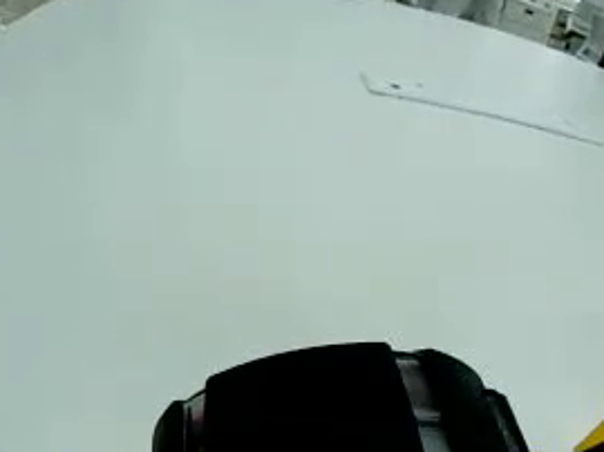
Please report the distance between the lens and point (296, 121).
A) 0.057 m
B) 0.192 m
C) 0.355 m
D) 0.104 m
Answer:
C)
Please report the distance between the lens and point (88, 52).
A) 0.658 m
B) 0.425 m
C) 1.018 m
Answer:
B)
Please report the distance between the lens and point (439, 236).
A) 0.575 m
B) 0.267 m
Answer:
B)
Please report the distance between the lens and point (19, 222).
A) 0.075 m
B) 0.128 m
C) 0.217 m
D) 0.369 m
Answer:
C)
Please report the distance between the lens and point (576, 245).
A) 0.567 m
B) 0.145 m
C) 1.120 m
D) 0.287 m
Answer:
D)
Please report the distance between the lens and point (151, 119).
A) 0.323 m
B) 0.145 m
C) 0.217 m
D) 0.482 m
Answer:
A)
